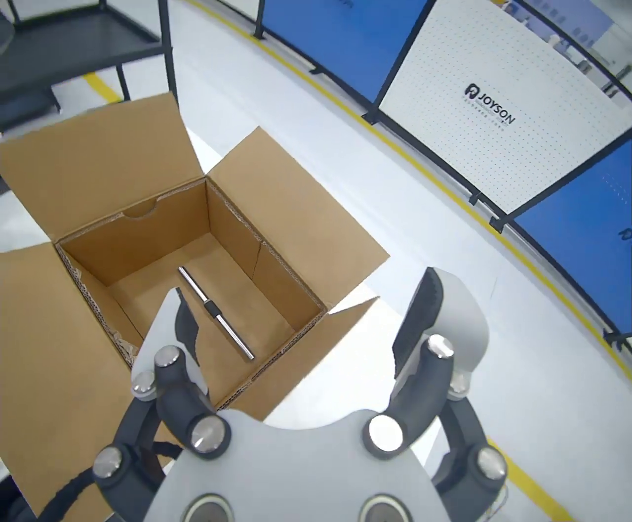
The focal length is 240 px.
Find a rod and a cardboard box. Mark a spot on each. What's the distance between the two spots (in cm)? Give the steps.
Rod: pixel (209, 305), depth: about 44.2 cm
Cardboard box: pixel (126, 205), depth: about 33.1 cm
Gap in the image plane: about 18.0 cm
Depth gap = 44.2 - 33.1 = 11.1 cm
Distance = sqrt(gap in the image plane^2 + depth gap^2) = sqrt(18.0^2 + 11.1^2) = 21.1 cm
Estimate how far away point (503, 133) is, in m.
1.723
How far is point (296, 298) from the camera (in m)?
0.394
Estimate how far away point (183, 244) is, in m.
0.490
